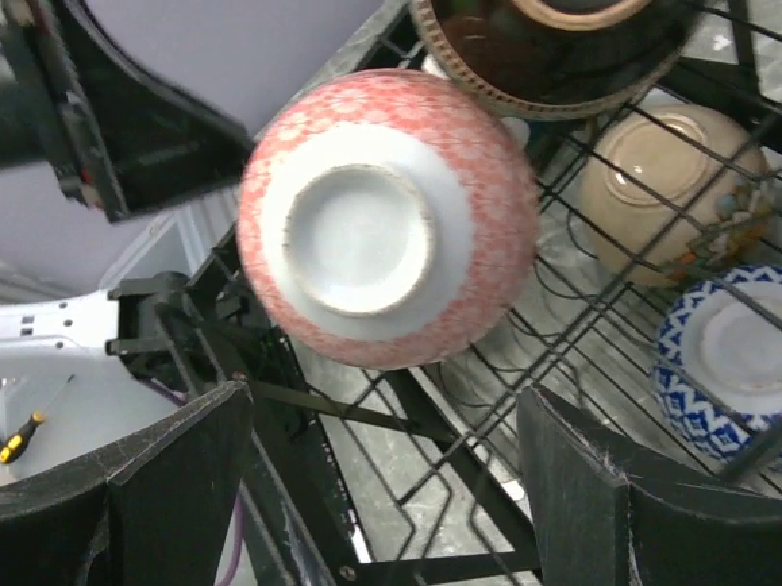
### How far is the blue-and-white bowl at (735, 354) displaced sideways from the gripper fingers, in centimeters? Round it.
17 centimeters to the right

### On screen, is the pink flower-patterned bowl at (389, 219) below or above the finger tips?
above

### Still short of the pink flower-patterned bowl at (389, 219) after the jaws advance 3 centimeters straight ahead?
yes

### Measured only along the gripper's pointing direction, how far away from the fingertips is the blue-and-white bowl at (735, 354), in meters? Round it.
~0.09 meters

